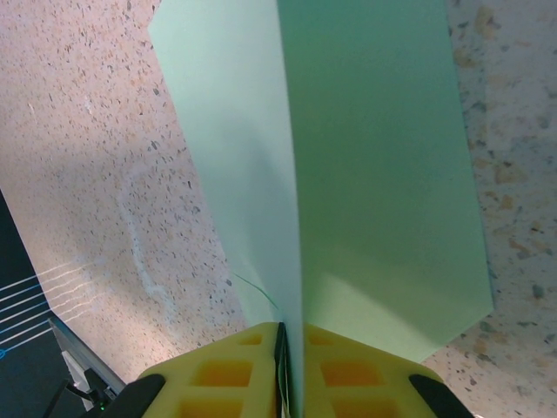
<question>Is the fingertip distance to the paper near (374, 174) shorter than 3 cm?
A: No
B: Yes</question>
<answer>A</answer>
